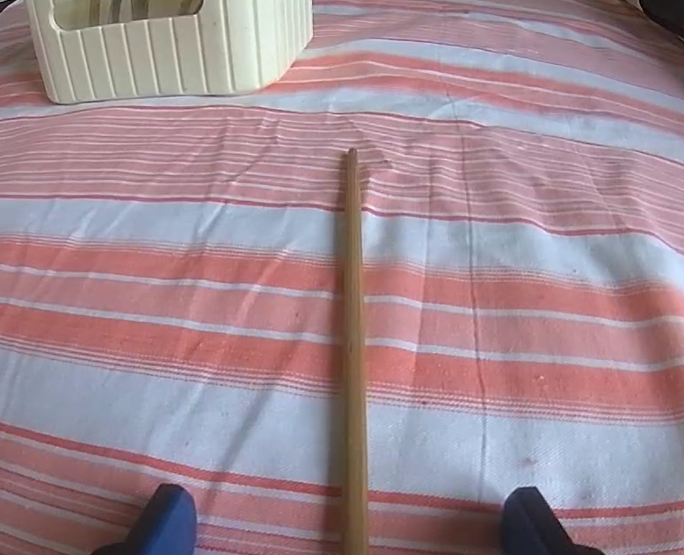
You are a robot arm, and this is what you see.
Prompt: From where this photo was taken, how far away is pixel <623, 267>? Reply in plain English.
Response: Roughly 6.7 inches.

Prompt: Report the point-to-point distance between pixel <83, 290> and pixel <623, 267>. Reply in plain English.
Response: I get 7.3 inches.

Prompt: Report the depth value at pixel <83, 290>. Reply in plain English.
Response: 6.5 inches from the camera.

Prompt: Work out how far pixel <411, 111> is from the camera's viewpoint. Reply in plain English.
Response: Approximately 10.0 inches.

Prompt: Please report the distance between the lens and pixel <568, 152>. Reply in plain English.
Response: It's 9.1 inches away.

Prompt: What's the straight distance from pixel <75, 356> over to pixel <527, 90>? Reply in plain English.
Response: 10.4 inches

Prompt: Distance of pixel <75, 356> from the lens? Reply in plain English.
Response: The camera is 5.7 inches from pixel <75, 356>.

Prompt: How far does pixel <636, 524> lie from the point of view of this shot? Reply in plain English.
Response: I'd estimate 4.1 inches.

